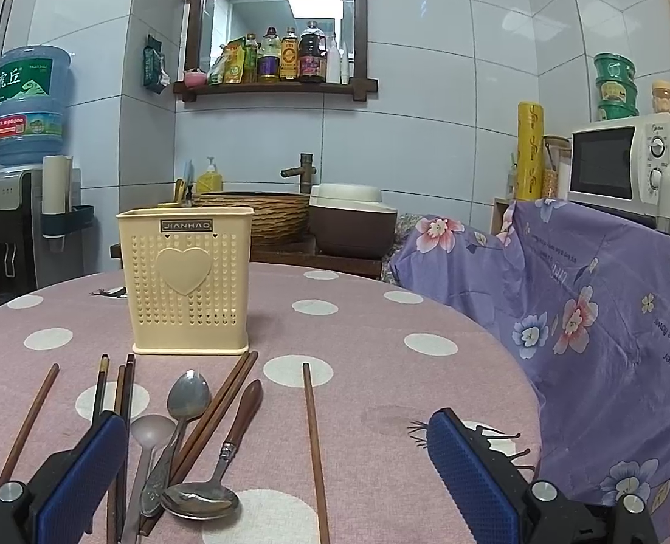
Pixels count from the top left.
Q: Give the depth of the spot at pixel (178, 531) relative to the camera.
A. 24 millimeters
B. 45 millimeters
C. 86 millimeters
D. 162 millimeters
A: D. 162 millimeters
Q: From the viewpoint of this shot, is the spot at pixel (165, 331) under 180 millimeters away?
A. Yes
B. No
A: B. No
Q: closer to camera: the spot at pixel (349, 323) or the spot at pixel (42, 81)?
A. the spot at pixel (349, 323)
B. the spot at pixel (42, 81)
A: A. the spot at pixel (349, 323)
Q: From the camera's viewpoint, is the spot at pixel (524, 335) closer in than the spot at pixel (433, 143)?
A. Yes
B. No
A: A. Yes
